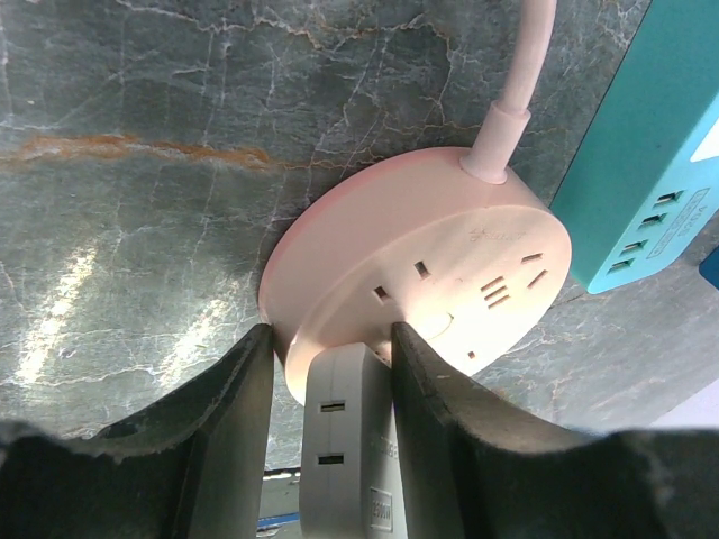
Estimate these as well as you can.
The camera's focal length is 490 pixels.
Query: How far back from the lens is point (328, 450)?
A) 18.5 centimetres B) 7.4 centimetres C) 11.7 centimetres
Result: C) 11.7 centimetres
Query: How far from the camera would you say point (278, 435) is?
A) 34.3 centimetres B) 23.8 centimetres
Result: B) 23.8 centimetres
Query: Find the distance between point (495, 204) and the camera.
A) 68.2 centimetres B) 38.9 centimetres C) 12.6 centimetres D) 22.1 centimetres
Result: C) 12.6 centimetres
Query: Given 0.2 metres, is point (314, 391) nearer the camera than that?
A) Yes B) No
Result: A) Yes
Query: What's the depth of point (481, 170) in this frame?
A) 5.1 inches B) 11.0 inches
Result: A) 5.1 inches
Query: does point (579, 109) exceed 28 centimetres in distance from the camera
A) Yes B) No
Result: B) No
